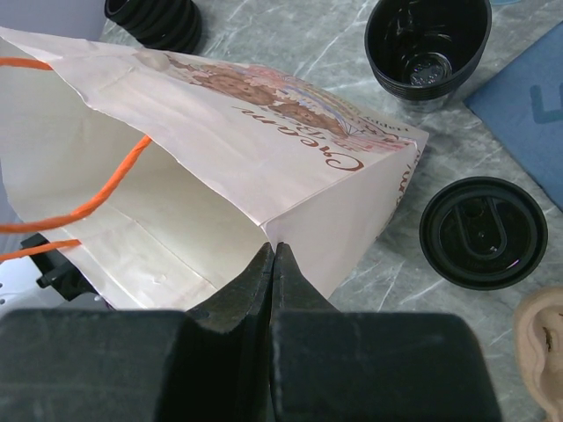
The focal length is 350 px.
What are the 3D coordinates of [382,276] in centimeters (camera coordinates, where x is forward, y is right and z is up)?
(39.1, 10.6, -7.6)

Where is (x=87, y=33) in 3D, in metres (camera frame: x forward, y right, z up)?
(0.564, -0.331, 0.289)

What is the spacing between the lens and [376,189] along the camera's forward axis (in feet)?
0.734

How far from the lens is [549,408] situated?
0.904 feet

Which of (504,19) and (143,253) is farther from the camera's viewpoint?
(504,19)

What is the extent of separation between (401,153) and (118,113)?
0.626ft

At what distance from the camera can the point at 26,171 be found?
0.777 feet

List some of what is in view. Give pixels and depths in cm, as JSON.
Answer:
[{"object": "takeout coffee", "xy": [481, 234], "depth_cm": 26.0}, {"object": "paper bag", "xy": [290, 145], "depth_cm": 18.2}]

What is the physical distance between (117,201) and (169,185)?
0.144 feet

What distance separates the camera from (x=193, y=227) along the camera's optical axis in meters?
0.271

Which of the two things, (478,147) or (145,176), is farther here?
(478,147)

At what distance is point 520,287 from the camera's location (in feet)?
1.112

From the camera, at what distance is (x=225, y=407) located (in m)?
0.057

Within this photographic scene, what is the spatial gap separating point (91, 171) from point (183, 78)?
125mm

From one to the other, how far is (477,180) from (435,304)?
16.0cm

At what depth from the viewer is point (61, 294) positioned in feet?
1.279

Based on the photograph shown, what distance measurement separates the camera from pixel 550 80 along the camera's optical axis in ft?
1.060

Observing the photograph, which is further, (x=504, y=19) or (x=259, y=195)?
(x=504, y=19)
